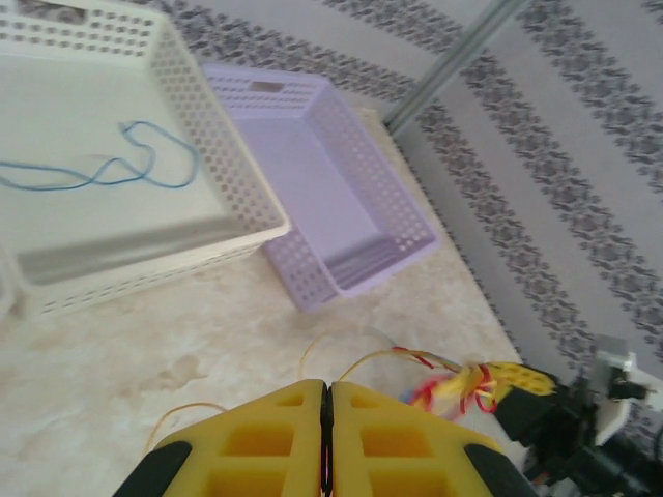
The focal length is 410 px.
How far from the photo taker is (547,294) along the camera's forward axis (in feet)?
2.500

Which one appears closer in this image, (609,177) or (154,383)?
(154,383)

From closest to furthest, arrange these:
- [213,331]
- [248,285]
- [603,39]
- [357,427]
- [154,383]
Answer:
[357,427]
[154,383]
[213,331]
[248,285]
[603,39]

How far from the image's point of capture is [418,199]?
0.821 m

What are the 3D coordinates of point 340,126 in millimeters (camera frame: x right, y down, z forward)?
(26, -208, 676)

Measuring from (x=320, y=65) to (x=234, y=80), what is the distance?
0.226 meters

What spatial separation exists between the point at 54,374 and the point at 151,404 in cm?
8.0

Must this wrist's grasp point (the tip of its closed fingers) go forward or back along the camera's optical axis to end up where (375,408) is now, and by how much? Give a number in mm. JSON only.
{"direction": "back", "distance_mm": 18}

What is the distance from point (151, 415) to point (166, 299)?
11.1cm

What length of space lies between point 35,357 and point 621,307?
813 millimetres

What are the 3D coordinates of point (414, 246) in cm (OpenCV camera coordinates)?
(14.1, -0.8, 63.8)

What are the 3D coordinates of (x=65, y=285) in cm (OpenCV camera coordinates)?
(-18.2, 2.3, 28.4)

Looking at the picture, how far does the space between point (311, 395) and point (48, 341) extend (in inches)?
13.37

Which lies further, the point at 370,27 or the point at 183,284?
the point at 370,27

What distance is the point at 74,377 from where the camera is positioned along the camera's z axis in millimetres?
329

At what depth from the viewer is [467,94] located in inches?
32.79

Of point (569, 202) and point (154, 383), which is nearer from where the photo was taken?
point (154, 383)

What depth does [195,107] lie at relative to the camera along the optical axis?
0.505m

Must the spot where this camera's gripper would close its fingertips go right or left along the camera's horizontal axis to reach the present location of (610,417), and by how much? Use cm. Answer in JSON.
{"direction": "right", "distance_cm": 23.8}

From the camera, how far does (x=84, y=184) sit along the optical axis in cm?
40.7

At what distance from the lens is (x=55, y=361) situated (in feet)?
1.073

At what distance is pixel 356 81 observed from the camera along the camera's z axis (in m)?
0.790

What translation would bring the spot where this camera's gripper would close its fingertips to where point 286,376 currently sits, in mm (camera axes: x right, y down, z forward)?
(-42, 101, 348)

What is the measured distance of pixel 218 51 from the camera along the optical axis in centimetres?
59.8

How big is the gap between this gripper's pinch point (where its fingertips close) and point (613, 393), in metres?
0.333

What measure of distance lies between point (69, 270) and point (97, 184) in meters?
0.105

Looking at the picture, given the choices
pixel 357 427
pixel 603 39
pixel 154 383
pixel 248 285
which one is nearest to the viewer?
pixel 357 427
